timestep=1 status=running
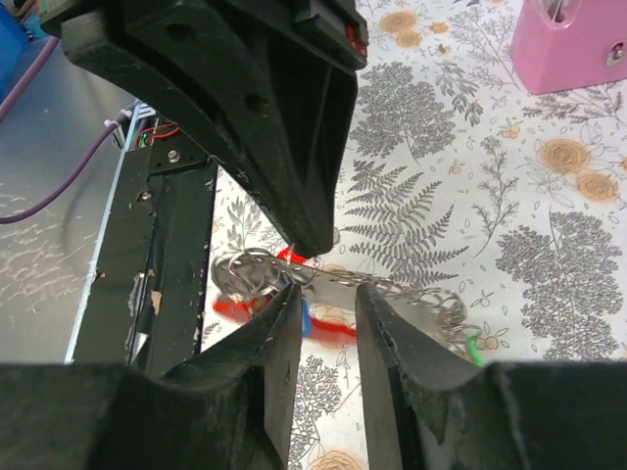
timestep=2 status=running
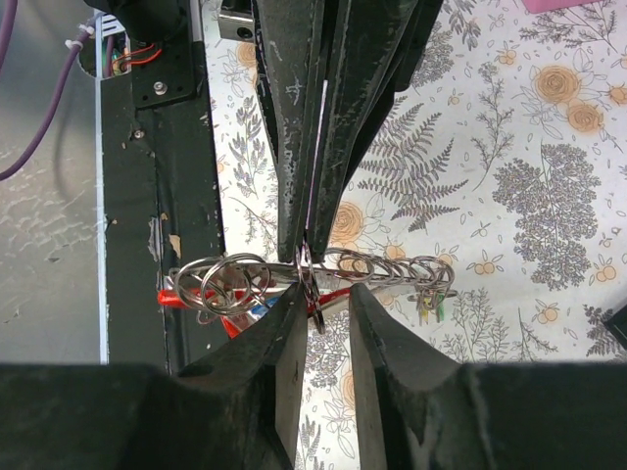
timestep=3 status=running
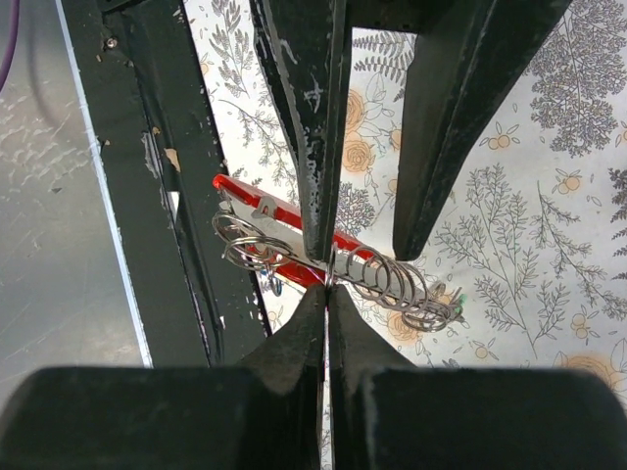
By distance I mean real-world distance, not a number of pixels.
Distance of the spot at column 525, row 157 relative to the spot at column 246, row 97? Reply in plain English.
About 243 mm apart.
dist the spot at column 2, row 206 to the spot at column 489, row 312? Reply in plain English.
About 488 mm apart.
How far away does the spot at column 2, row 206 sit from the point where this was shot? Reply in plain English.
Somewhere near 451 mm.
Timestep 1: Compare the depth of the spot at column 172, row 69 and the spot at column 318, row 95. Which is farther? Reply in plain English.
That would be the spot at column 318, row 95.
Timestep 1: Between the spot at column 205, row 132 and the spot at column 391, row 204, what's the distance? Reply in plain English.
Somewhere around 256 mm.
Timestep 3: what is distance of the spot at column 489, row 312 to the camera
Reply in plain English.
About 332 mm.
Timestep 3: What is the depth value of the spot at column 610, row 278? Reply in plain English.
Roughly 310 mm.
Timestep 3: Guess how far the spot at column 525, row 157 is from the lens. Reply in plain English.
The spot at column 525, row 157 sits about 326 mm away.
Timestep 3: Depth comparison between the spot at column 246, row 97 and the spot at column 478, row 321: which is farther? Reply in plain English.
Probably the spot at column 246, row 97.
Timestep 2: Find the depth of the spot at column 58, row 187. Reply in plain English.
Roughly 459 mm from the viewpoint.
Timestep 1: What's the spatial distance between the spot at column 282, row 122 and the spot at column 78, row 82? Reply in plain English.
Looks like 626 mm.
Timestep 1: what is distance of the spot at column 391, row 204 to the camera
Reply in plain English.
The depth is 385 mm.
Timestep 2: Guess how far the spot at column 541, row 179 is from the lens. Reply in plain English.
Its depth is about 366 mm.
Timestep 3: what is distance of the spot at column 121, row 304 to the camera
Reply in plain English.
Depth: 413 mm.
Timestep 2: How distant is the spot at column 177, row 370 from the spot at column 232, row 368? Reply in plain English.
My estimate is 344 mm.
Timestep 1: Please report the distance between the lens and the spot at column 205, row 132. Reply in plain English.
154 mm, roughly.
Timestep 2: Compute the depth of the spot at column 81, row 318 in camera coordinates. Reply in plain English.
It's about 416 mm away.
